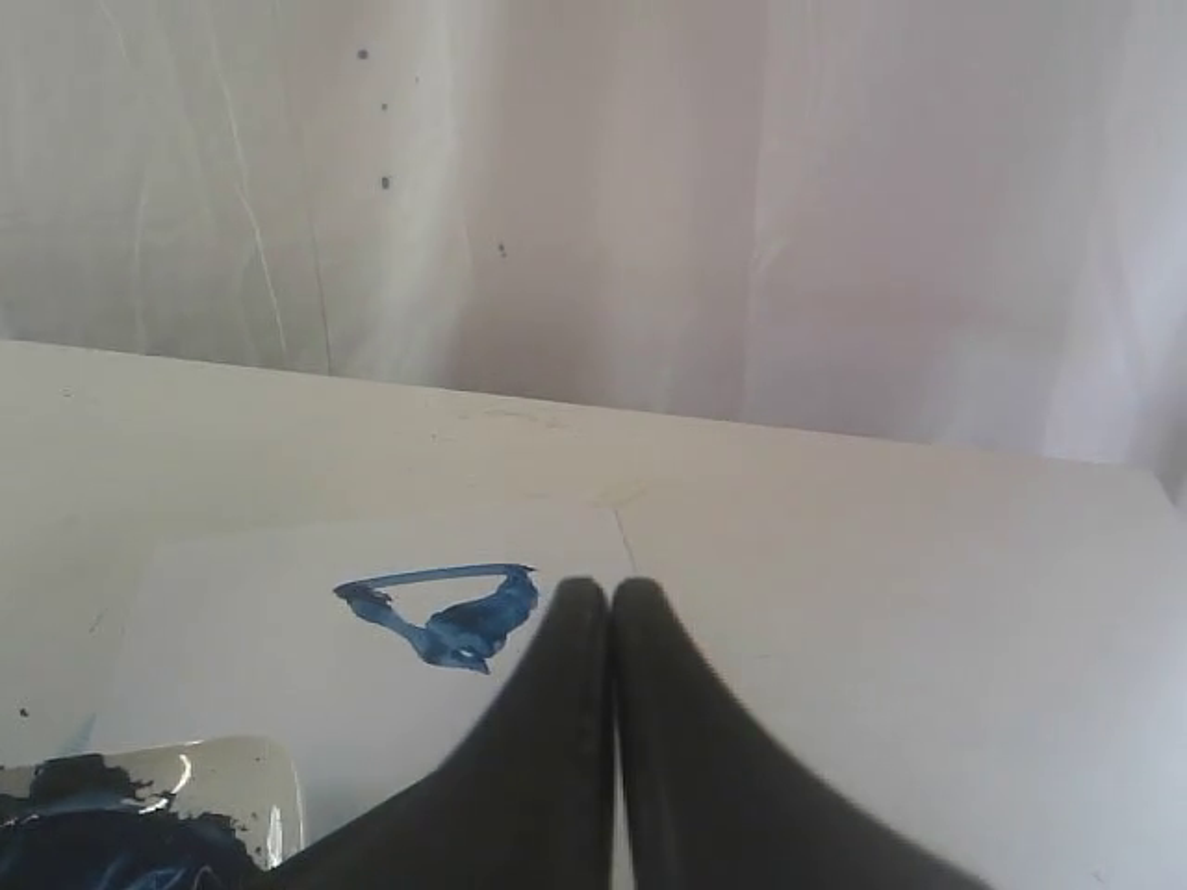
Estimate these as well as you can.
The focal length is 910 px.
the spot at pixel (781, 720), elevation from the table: 0.0 centimetres.
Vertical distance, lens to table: 38.4 centimetres.
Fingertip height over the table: 29.2 centimetres.
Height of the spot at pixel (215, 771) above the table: 1.8 centimetres.
